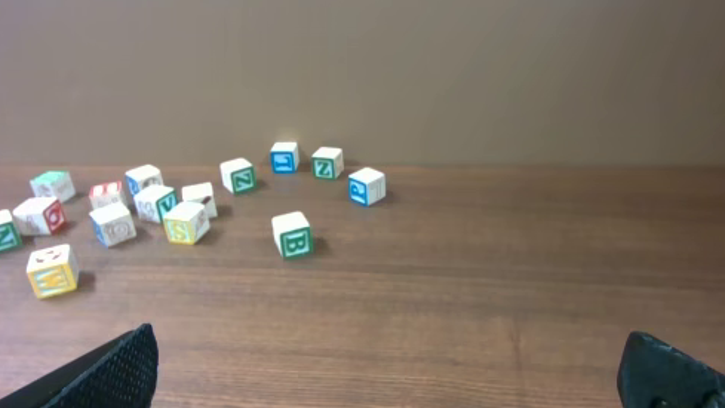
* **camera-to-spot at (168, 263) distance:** 45.9 centimeters
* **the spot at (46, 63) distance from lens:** 62.3 centimeters
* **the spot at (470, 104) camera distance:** 58.6 centimeters
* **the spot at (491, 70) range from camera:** 56.3 centimeters
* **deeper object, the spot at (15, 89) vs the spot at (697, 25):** The spot at (15, 89)
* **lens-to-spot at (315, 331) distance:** 36.8 centimeters
